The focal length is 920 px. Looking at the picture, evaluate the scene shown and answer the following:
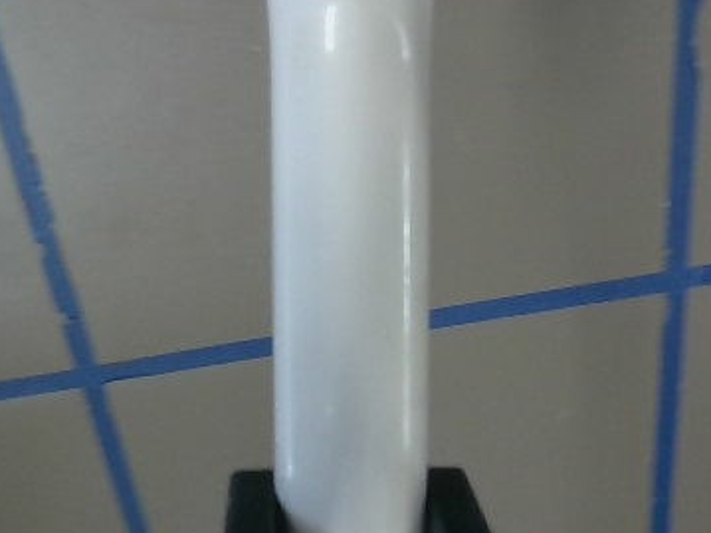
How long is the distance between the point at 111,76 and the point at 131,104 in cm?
1.2

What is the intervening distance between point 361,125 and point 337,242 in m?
0.017

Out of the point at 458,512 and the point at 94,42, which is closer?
the point at 458,512

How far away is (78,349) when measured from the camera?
14.85 inches

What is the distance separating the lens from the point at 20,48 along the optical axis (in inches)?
12.16

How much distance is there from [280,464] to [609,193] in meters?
0.254

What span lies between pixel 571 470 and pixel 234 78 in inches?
9.55

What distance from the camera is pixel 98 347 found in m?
0.378

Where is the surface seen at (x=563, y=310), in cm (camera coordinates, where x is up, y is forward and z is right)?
(-1.8, 39.1, 8.6)

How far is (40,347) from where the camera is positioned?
37.5 centimetres

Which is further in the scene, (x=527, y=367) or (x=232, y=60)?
(x=527, y=367)

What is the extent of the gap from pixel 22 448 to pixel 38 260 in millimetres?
98

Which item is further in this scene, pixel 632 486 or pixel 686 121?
pixel 632 486

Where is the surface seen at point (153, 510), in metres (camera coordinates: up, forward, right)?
(-0.112, 0.427, -0.093)

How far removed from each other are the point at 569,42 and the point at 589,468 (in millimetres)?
206

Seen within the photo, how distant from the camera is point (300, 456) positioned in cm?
13.9

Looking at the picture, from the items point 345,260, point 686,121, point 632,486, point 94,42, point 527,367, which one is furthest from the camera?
point 632,486

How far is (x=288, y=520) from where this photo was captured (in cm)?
14.1

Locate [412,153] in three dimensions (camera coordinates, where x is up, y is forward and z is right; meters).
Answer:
(0.016, 0.133, 0.008)

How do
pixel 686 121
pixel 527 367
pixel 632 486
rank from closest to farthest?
pixel 686 121, pixel 527 367, pixel 632 486

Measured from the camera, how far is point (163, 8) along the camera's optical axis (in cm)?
30.7

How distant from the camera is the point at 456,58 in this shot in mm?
328

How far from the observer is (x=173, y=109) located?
0.327 m
